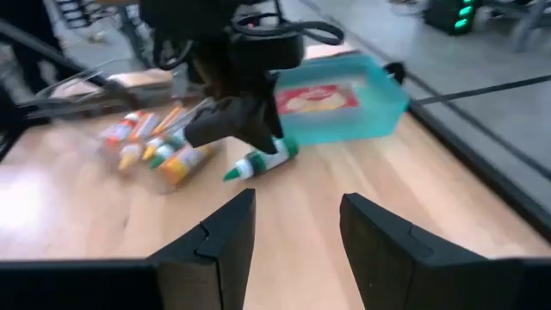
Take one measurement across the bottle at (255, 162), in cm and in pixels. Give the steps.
Real span ≈ 12.2 cm
Endpoints: (222, 179), (296, 142)
Span in the image = √((296 − 222)² + (179 − 142)²) = 83 px
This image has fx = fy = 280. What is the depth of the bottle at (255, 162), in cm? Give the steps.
Distance from the camera = focal length × real span ÷ span in the image = 280 × 12.2 ÷ 83 = 41.2 cm
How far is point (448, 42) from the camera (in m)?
2.877
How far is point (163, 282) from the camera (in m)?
0.034
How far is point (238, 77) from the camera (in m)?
0.273
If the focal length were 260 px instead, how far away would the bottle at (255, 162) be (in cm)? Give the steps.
Distance from the camera = focal length × real span ÷ span in the image = 260 × 12.2 ÷ 83 = 38.2 cm
